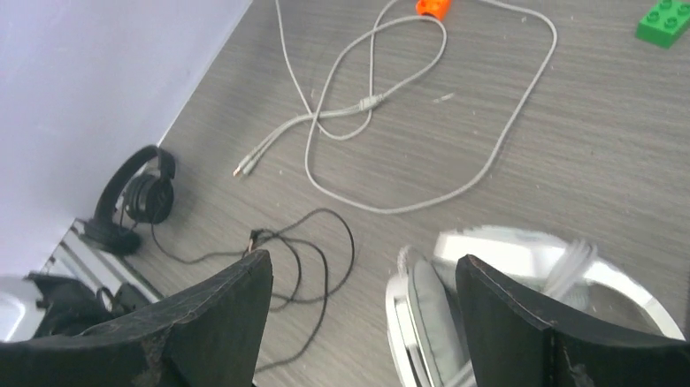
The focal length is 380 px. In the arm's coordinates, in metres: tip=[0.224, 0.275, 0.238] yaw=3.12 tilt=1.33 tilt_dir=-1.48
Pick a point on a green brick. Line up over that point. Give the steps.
Green brick: pixel (668, 19)
Where the gripper would land: (443, 316)
Gap right in the image ≈ 0.209 m
Gap up in the image ≈ 0.257 m
Image right, in the arm's axes = (cos(yaw), sin(yaw)) = (cos(3.12), sin(3.12)) = (-1.000, 0.022)
Image up, in the arm's axes = (-sin(yaw), cos(yaw)) = (-0.022, -1.000)
Move = gap right × image right + gap up × image up = 0.209 × (-1.000, 0.022) + 0.257 × (-0.022, -1.000) = (-0.215, -0.252) m
Target = tip + move = (0.224, 0.275) + (-0.215, -0.252) = (0.009, 0.023) m
Length of the move = √((-0.215)² + (-0.252)²) = 0.331 m
Already lined up (within 0.02 m)? 0.331 ≥ 0.02, so no
